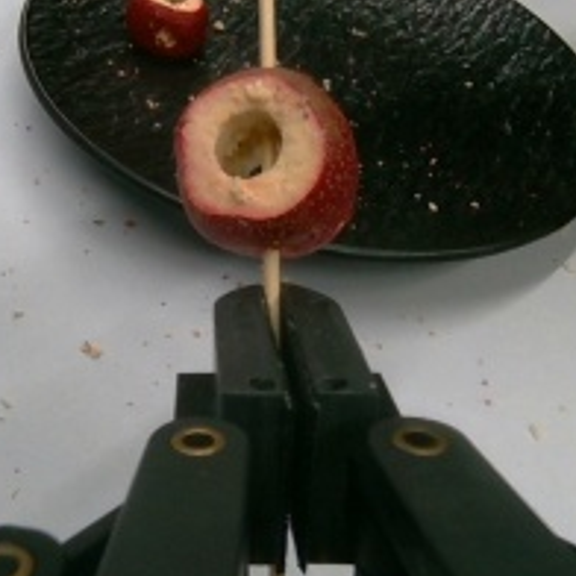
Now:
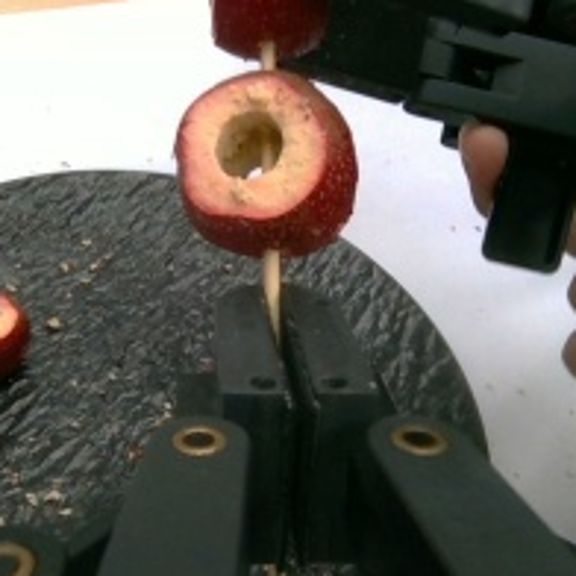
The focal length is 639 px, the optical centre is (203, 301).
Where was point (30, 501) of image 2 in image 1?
hidden
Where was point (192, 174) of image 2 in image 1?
moved
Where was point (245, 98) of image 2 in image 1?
moved
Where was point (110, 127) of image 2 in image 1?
out of view
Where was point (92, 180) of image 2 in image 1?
out of view
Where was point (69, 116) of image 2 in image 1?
out of view
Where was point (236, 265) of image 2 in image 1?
out of view
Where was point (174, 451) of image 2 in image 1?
on the gripper
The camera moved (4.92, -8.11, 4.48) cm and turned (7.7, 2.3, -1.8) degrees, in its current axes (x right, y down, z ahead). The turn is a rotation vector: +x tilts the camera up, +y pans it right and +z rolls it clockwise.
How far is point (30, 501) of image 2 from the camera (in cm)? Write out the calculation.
Match in image 1: hidden, so can't triangulate
Estimated depth ≈ 17.0 cm
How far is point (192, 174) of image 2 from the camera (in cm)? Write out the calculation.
Match in image 1: it moved, so can't triangulate
Estimated depth ≈ 8.5 cm
